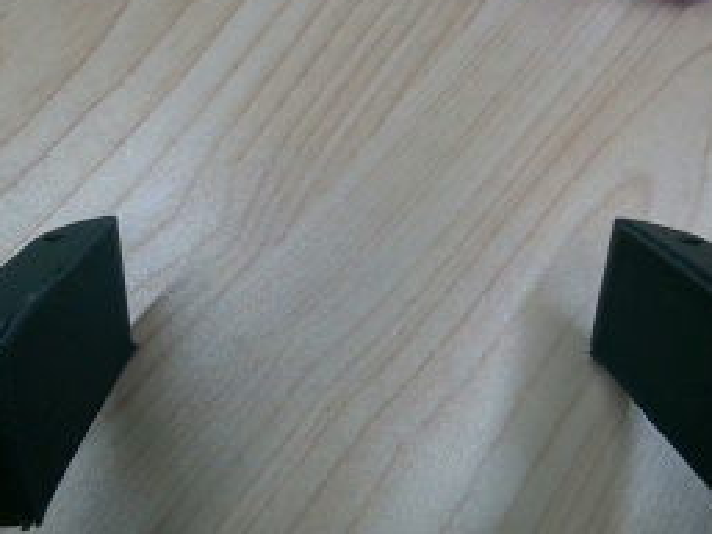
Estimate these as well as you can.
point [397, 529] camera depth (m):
0.091
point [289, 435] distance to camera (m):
0.096
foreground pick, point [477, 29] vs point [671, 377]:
point [671, 377]
